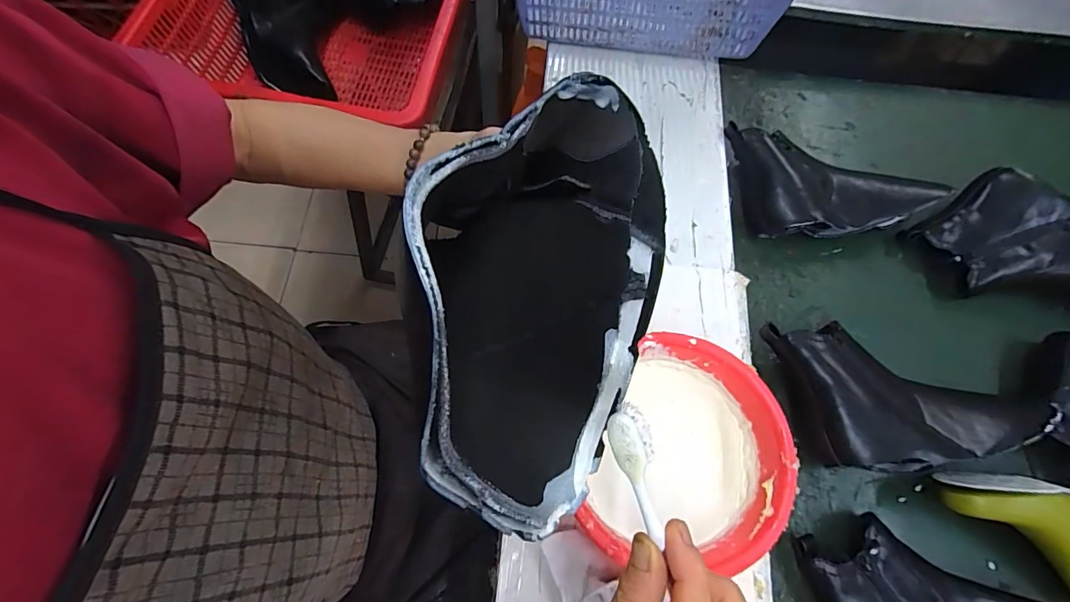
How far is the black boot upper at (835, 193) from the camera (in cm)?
56.8
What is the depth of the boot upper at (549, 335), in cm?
20.9
